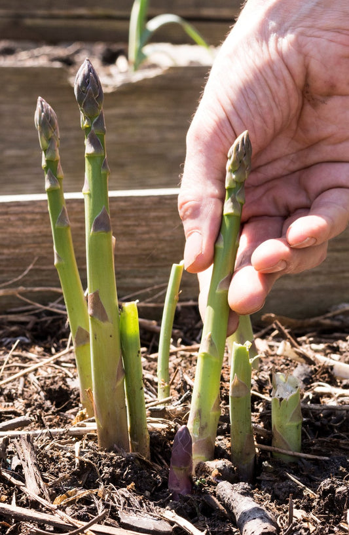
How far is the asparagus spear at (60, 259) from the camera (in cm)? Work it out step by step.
Edges: (40, 98), (91, 416)
Physical span ≈ 16.9 cm
Apparent span = √((91 - 40)² + (416 - 98)²) = 322 px
Focal length ≈ 1340 px
Depth = focal length × physical span / apparent span = 1340 × 16.9 / 322 = 70.3 cm
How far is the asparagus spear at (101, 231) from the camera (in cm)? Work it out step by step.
Edges: (84, 60), (114, 450)
Physical span ≈ 19.2 cm
Apparent span = √((114 - 84)² + (450 - 60)²) = 391 px
Depth = focal length × physical span / apparent span = 1340 × 19.2 / 391 = 65.8 cm
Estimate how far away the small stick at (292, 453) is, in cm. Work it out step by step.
Edges: (255, 446), (327, 460)
Physical span ≈ 3.8 cm
Apparent span = √((327 - 255)² + (460 - 446)²) = 73 px
Depth = focal length × physical span / apparent span = 1340 × 3.8 / 73 = 69.8 cm
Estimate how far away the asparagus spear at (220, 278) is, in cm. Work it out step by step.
Edges: (241, 135), (196, 464)
Physical span ≈ 16.8 cm
Apparent span = √((241 - 196)² + (464 - 135)²) = 332 px
Depth = focal length × physical span / apparent span = 1340 × 16.8 / 332 = 67.8 cm
